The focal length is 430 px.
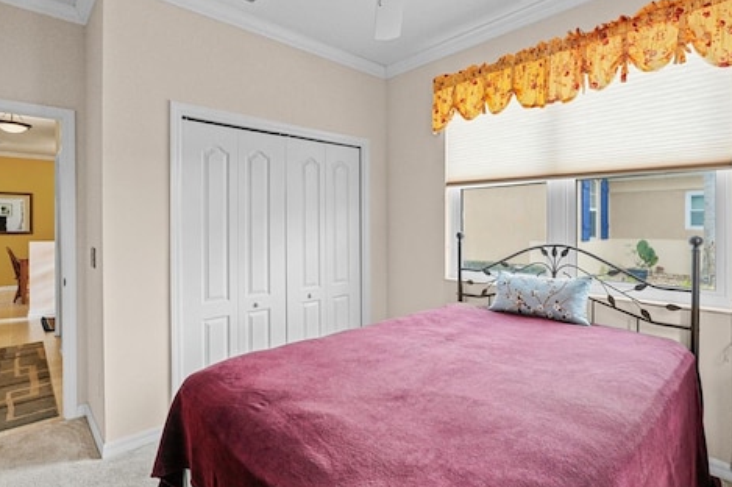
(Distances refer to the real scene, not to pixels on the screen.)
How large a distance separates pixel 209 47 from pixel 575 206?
2703 millimetres

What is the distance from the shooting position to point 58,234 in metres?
3.39

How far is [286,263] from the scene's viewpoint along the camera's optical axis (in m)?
3.49

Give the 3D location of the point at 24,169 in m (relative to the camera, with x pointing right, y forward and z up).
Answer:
(-6.53, 8.73, 1.44)

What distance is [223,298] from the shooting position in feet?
10.3

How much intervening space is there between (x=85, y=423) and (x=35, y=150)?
290 inches

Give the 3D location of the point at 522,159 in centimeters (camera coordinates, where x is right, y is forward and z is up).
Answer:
(113, 306, 61)

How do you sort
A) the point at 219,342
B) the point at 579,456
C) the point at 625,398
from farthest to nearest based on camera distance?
the point at 219,342
the point at 625,398
the point at 579,456

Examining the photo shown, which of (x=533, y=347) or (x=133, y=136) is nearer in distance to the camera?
(x=533, y=347)

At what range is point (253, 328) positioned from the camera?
3.32 m

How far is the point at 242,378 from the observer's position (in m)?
1.71

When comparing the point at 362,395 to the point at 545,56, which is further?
the point at 545,56

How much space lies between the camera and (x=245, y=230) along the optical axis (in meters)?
3.24

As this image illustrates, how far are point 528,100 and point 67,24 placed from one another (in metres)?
3.18

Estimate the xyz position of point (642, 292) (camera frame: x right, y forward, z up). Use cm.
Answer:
(165, 251, -29)

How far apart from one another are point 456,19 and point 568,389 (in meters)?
2.71

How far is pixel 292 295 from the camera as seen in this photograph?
3.55 m

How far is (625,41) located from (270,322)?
119 inches

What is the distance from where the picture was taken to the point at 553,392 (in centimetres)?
145

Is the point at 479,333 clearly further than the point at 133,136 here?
No

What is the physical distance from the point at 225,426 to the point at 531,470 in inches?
37.3

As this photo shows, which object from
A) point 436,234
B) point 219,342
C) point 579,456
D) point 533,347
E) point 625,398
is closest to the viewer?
point 579,456

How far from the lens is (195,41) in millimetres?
2939
